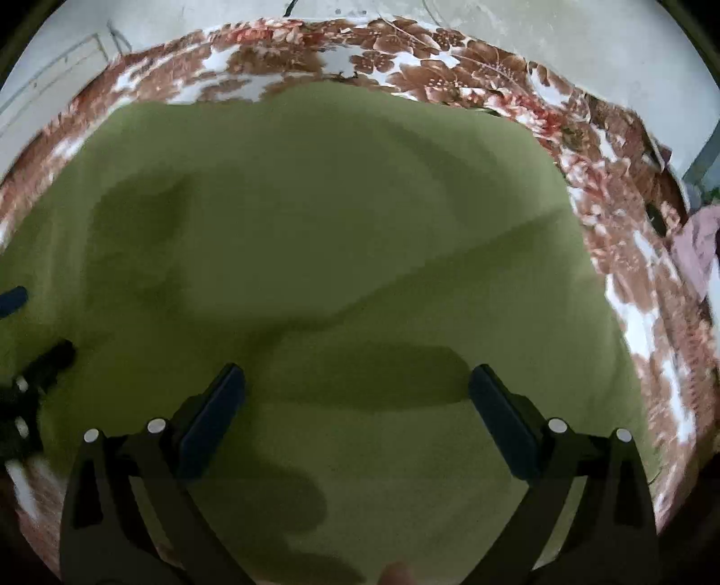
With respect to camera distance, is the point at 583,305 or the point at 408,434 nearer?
the point at 408,434

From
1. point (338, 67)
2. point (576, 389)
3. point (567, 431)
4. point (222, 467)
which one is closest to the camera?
point (567, 431)

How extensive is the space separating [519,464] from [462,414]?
2.44 inches

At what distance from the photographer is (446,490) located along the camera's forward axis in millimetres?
114

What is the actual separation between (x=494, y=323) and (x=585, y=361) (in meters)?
0.095

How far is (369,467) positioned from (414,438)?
1.06 inches

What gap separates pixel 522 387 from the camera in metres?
0.142

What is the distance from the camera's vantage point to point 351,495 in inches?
4.32

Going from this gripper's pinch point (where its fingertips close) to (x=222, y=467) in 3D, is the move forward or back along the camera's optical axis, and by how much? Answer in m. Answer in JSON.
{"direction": "back", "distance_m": 0.022}

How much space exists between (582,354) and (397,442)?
6.08 inches

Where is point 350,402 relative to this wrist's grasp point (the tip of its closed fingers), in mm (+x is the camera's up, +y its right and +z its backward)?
(-17, -6, -1)

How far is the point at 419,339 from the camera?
146mm

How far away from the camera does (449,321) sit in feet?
0.495

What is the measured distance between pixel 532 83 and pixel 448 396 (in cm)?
65.9

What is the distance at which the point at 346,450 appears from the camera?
12.0 cm

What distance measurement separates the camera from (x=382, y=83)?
34.8 cm

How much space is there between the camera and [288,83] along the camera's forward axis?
1.056 ft

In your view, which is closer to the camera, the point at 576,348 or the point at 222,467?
the point at 222,467

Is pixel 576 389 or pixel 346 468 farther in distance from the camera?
pixel 576 389

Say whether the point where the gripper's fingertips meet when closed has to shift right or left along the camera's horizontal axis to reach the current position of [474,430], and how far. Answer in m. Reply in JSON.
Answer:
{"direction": "right", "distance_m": 0.061}

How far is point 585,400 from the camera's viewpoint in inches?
5.60

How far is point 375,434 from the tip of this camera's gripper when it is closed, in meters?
0.034

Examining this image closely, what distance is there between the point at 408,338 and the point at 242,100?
0.370m

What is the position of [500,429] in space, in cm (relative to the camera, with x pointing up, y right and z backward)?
(-5.3, 5.5, -8.9)

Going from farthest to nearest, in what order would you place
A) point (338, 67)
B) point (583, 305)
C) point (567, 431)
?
1. point (338, 67)
2. point (583, 305)
3. point (567, 431)

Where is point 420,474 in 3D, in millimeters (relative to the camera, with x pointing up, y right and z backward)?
(-91, 31, -117)

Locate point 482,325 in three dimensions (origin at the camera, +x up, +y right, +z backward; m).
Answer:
(-0.019, 0.072, -0.153)
